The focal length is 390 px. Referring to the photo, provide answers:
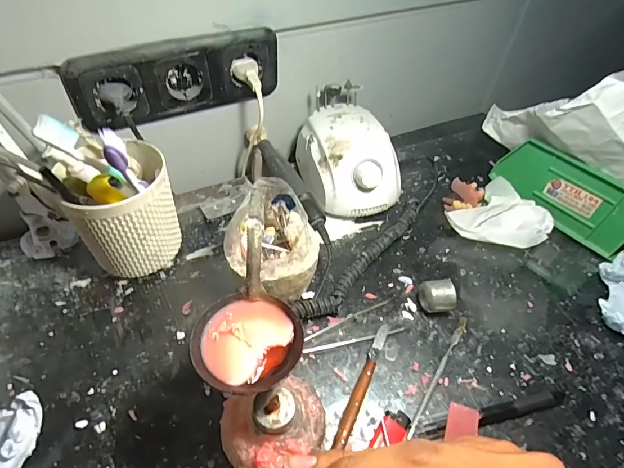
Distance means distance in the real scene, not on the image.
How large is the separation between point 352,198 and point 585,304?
26.8 centimetres

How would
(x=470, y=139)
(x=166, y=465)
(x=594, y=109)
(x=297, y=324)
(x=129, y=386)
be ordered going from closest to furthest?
(x=297, y=324)
(x=166, y=465)
(x=129, y=386)
(x=594, y=109)
(x=470, y=139)

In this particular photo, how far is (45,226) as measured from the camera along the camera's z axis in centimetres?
39.6

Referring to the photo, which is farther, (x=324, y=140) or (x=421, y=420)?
(x=324, y=140)

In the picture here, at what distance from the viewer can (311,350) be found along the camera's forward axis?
361mm

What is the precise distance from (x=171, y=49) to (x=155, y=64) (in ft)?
0.071

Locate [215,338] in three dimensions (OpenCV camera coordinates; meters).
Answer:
(-0.064, 0.069, 0.256)

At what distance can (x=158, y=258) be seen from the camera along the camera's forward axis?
39.0 cm

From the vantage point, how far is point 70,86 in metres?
0.371

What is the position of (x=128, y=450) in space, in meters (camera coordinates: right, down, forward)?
(-0.142, 0.167, 0.297)

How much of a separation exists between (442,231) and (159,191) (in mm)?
319

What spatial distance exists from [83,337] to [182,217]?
170mm

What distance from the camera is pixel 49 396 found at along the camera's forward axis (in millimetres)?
322

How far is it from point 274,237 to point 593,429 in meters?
0.317

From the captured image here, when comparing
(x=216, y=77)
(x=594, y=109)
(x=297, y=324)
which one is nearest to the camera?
(x=297, y=324)

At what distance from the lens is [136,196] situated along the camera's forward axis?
326 millimetres

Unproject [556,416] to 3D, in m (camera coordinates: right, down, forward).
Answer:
(0.206, 0.154, 0.333)

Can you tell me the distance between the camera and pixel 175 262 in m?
0.419

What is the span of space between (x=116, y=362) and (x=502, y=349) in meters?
0.354

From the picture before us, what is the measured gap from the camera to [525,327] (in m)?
0.388

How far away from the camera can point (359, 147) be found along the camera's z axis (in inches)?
17.65

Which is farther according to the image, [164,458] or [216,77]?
[216,77]

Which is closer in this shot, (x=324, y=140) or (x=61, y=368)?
(x=61, y=368)
